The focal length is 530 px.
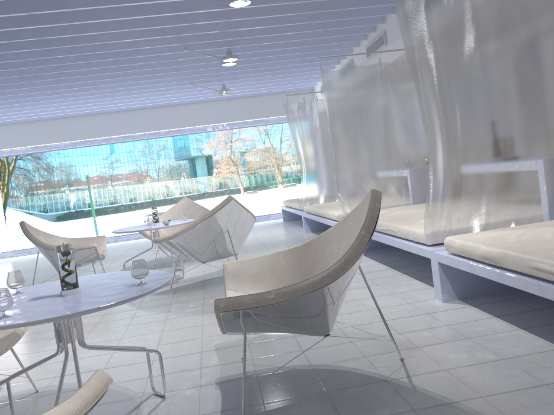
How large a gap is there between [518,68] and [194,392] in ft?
8.51

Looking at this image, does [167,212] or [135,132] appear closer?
[167,212]

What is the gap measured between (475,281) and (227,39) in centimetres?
402

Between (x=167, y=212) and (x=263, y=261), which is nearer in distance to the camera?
(x=263, y=261)

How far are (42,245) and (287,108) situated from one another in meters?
3.88

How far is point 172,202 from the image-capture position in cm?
1178

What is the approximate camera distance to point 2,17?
4573 millimetres

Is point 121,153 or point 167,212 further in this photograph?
point 121,153

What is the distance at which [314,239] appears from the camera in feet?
8.53

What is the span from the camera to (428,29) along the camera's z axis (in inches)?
120

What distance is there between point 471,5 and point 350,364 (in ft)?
7.13

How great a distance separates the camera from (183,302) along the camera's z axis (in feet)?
13.2

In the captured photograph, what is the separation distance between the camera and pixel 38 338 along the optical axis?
11.5 feet

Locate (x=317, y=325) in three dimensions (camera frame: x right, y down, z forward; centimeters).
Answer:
(15, 45, 200)

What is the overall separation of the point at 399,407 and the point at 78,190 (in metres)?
10.8

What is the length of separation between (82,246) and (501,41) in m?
3.83

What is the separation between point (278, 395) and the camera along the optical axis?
2.10 metres

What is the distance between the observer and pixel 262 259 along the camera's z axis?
2650 mm

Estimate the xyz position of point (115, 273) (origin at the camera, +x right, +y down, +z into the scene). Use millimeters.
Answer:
(-710, 292, 2314)

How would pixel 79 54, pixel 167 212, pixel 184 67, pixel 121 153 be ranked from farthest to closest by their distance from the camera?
pixel 121 153 > pixel 184 67 > pixel 167 212 > pixel 79 54

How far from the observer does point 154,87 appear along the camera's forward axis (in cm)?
816

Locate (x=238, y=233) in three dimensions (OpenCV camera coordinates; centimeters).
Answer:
(-33, 23, 456)

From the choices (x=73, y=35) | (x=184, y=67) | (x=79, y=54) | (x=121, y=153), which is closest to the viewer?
(x=73, y=35)
